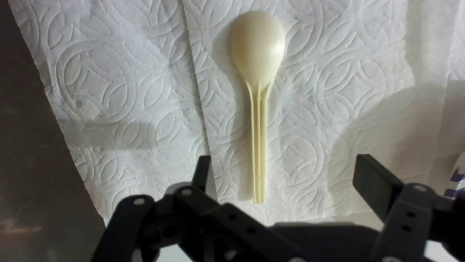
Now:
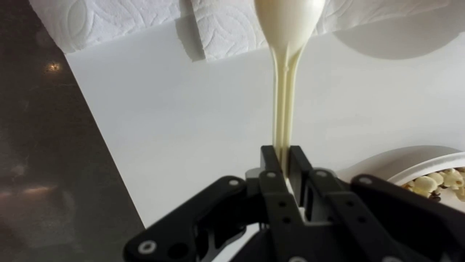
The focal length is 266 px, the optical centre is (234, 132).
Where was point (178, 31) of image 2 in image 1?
hidden
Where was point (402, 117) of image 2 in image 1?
out of view
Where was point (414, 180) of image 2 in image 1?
out of view
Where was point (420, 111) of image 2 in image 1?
out of view
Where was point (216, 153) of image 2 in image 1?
out of view
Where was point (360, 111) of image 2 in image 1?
out of view
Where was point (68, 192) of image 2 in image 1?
[53, 251]
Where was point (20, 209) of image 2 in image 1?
out of view
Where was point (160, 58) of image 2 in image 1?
hidden
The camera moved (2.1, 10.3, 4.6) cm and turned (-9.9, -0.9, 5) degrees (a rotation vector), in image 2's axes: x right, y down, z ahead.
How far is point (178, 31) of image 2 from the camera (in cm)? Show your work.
In image 1: hidden, so can't triangulate
Depth by eye ≈ 19.7 cm
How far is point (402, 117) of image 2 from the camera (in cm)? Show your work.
In image 1: out of view, so can't triangulate
Depth by eye ≈ 24.7 cm
